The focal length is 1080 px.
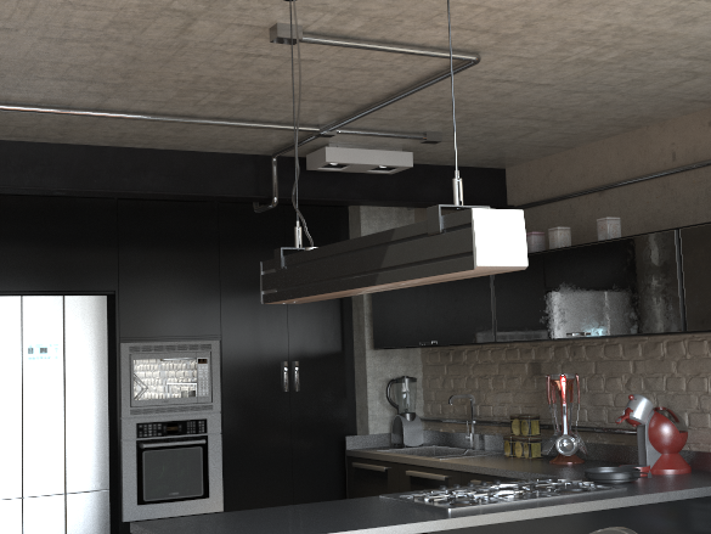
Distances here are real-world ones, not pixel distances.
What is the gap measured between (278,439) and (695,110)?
3.13 m

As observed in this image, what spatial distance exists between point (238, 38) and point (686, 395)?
262cm

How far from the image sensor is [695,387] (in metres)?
4.69

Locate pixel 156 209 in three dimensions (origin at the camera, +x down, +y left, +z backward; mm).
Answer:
(-331, 1150, -6210)

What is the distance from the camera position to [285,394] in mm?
6468

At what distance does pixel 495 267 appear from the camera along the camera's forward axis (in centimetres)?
208

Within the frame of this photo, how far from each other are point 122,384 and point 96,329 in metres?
0.34

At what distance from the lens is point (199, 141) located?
16.1 feet

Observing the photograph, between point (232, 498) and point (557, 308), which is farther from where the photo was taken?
point (232, 498)

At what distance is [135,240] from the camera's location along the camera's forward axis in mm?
6137

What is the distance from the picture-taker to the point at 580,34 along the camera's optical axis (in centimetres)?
346

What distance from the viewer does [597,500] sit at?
3.86 m

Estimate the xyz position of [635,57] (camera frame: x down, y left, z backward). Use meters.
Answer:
(-0.74, -0.99, -3.77)

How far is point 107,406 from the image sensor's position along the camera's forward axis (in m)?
5.98

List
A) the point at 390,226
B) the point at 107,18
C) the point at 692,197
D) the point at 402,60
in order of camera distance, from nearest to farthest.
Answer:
1. the point at 107,18
2. the point at 402,60
3. the point at 692,197
4. the point at 390,226

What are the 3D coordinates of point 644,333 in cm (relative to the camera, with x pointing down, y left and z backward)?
(28, -119, -444)

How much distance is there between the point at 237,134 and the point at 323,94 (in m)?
0.79

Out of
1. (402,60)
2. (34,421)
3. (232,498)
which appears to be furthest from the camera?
(232,498)

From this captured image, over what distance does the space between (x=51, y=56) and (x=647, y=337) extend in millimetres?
2945

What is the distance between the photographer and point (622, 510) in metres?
3.91

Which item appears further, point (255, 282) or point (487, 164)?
point (255, 282)

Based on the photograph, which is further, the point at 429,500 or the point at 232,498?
the point at 232,498

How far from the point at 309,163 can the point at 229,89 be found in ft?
3.95
